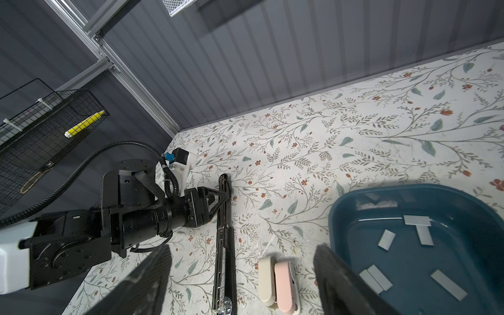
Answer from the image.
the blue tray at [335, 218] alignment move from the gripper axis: 14.0 cm to the right / 11.1 cm down
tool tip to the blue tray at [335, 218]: 22.1 cm
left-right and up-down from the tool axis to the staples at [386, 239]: 21.2 cm to the right / 13.3 cm down
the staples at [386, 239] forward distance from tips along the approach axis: 11.2 cm
